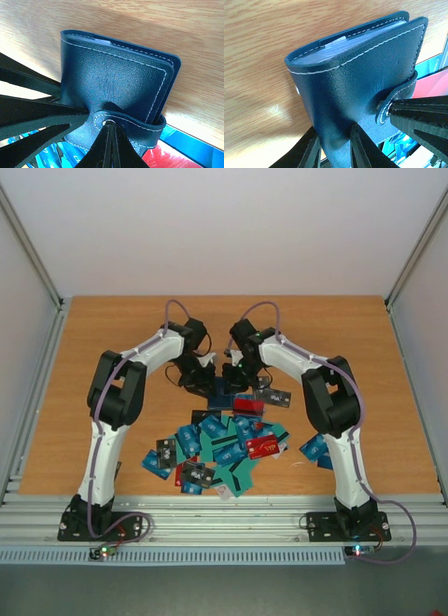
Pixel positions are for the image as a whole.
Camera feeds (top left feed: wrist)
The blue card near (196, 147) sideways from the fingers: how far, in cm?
Right: 5.7 centimeters
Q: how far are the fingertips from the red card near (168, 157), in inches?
About 2.0 inches
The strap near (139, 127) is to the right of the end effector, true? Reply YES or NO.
YES
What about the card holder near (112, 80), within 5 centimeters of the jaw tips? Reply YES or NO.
YES
